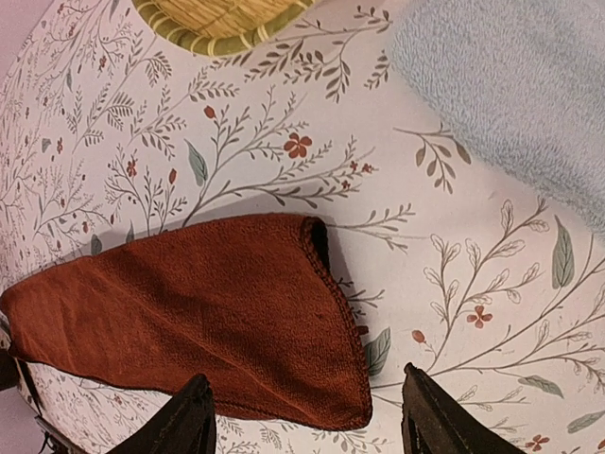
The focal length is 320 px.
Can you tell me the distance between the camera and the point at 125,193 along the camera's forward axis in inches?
8.82

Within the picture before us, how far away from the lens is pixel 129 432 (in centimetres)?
29.6

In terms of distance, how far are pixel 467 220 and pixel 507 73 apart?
0.073 meters

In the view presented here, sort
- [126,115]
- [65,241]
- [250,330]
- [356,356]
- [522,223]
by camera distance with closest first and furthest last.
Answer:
[522,223] < [356,356] < [250,330] < [126,115] < [65,241]

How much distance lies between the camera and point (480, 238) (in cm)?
13.4

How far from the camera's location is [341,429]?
154 mm

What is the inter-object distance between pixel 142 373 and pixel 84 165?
192 millimetres

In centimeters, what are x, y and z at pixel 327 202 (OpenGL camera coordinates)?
(1.2, 1.1, -16.2)

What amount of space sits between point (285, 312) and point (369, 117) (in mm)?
111

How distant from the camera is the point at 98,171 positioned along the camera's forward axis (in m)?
0.237

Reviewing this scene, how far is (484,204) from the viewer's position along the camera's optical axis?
0.132 m

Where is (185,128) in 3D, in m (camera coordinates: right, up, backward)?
(-0.076, 0.062, -0.192)

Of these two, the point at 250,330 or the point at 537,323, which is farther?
the point at 250,330

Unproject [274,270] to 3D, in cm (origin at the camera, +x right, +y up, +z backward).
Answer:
(-1.6, -2.4, -16.9)

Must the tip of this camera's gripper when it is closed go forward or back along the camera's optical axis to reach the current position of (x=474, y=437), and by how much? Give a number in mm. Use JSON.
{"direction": "back", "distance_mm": 40}

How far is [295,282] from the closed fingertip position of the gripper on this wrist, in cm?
7.5

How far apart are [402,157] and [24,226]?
486mm

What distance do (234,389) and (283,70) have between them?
7.93 inches

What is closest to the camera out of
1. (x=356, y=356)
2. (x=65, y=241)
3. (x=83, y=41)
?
(x=356, y=356)

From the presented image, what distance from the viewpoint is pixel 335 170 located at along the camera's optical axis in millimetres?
158

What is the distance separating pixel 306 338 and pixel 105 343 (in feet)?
0.746

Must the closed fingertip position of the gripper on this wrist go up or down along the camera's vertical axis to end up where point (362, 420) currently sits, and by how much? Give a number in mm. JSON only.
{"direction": "down", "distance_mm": 54}

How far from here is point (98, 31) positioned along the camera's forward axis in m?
0.224

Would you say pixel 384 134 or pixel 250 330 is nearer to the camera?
pixel 384 134

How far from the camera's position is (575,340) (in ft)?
0.385

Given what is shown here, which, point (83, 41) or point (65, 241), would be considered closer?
point (83, 41)

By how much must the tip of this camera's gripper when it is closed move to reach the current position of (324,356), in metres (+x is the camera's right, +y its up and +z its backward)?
(0.010, -0.018, -0.069)
